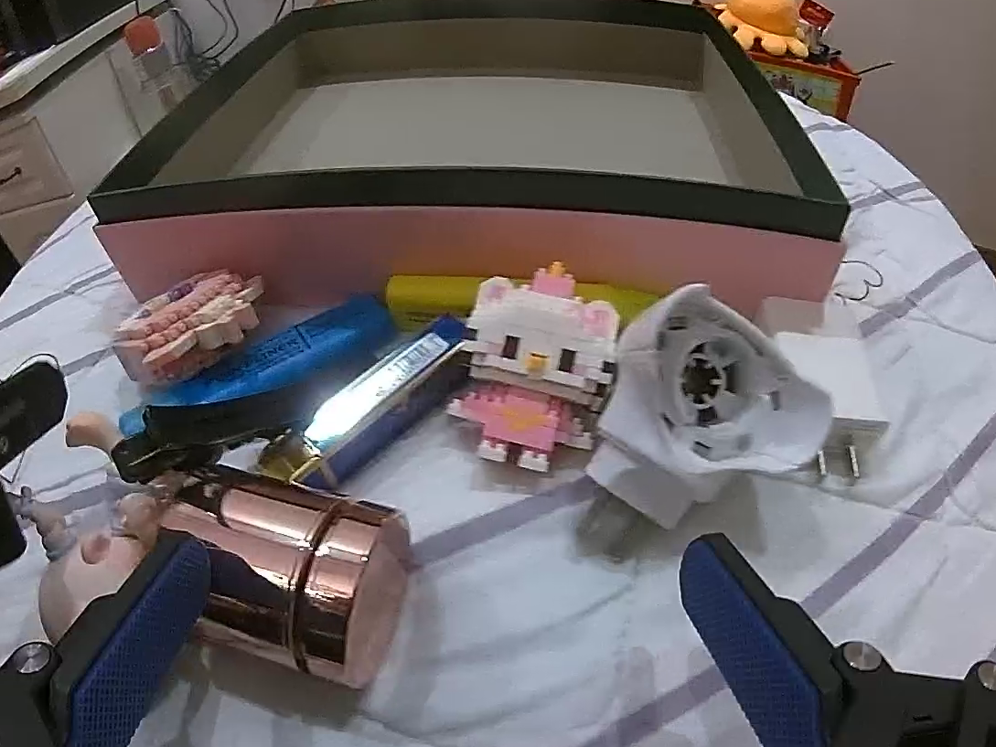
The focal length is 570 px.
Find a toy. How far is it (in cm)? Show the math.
Pixel: (545, 344)
Edges: (514, 459), (559, 263)
Size in pixels = √((559 - 514)² + (459 - 263)²) = 201 px
True size ≈ 5.9 cm
Distance = focal length · true size / size in pixels = 570 · 5.9 / 201 = 16.7 cm
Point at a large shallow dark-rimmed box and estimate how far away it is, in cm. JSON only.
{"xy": [479, 133], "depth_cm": 28.0}
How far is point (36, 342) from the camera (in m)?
0.220
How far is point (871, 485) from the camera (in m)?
0.138
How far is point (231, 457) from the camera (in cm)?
17.3
